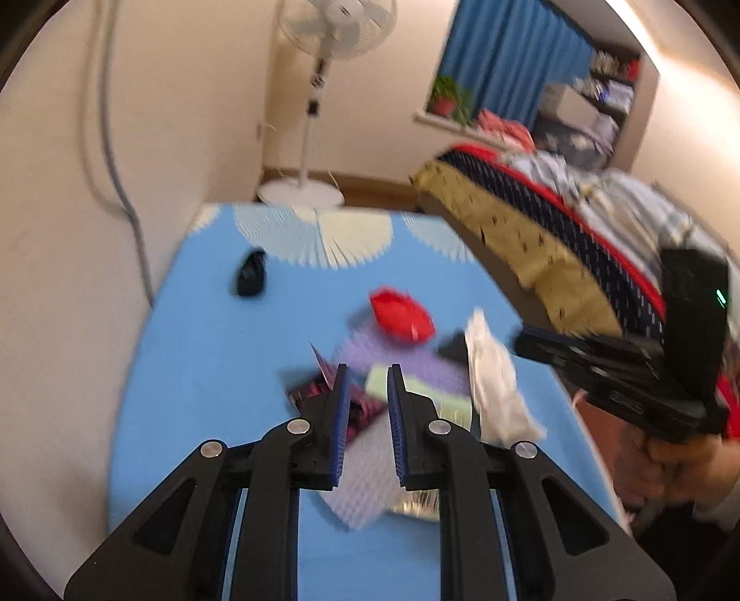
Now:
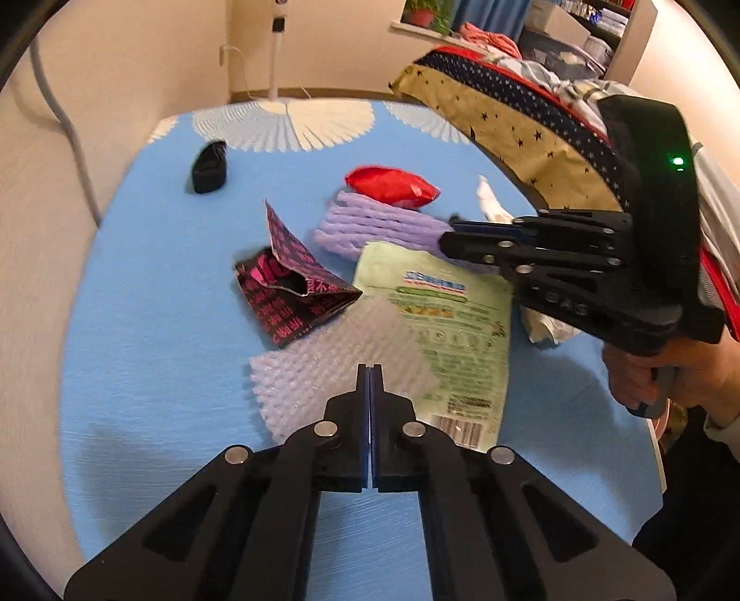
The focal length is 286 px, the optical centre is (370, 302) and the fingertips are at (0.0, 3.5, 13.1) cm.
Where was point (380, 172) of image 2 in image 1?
[394, 300]
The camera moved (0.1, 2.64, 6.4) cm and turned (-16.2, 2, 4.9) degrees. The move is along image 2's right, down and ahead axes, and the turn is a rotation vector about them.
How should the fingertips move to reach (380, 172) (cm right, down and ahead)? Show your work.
Match in image 1: (394, 300)
Lens distortion: too large to triangulate
Estimated depth ≈ 22.9 cm
Right of the camera ≈ 0.9 cm
Down from the camera ≈ -11.2 cm
Offset = (right, down, depth) − fingertips = (0.9, -11.2, 22.9) − (0.0, 3.5, 13.1) = (0.9, -14.7, 9.8) cm
Is that point where the fingertips would close? no
